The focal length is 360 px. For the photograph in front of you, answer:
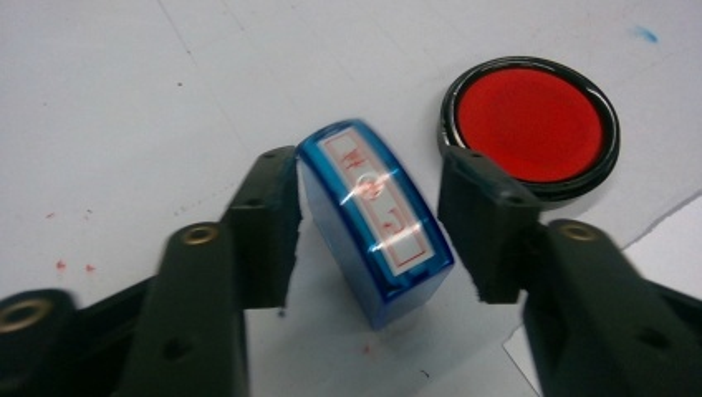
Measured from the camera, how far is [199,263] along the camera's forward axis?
2.64 inches

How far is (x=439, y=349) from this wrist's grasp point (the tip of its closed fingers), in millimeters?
63

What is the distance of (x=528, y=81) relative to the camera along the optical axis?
0.150m

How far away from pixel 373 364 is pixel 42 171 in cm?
16.2

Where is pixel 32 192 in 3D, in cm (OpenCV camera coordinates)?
(-13.6, -0.3, 15.1)

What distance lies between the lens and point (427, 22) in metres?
0.184

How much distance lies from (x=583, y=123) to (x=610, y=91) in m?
0.039

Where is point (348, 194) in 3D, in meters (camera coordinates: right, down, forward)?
(-0.001, -0.001, 0.099)

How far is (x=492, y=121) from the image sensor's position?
14.3 centimetres

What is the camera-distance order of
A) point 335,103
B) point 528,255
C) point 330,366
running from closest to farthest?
point 528,255 < point 330,366 < point 335,103

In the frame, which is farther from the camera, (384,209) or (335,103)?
(335,103)

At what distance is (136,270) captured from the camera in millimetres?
136

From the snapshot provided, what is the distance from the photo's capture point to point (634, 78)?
6.48 inches

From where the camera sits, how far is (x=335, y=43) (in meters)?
0.180

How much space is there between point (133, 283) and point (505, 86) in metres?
0.167

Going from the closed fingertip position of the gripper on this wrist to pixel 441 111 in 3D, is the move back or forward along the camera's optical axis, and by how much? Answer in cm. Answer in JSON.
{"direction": "forward", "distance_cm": 3.8}

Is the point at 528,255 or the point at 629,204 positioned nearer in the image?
the point at 528,255

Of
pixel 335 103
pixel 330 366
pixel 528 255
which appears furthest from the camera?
pixel 335 103

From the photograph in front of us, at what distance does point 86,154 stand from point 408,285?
15.3 centimetres

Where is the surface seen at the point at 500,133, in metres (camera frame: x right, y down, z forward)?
(0.059, -0.026, 0.141)

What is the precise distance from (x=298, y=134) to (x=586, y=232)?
0.383ft

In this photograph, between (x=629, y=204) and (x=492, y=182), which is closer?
(x=492, y=182)

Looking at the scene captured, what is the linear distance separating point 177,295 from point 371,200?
0.178 ft

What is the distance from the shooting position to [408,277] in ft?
0.312

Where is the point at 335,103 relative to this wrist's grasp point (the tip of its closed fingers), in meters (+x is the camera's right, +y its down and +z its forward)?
(-0.012, -0.039, 0.057)

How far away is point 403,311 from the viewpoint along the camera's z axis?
11.6 centimetres

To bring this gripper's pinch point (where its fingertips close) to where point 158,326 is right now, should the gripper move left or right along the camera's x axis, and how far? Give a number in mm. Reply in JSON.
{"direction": "left", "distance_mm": 34}
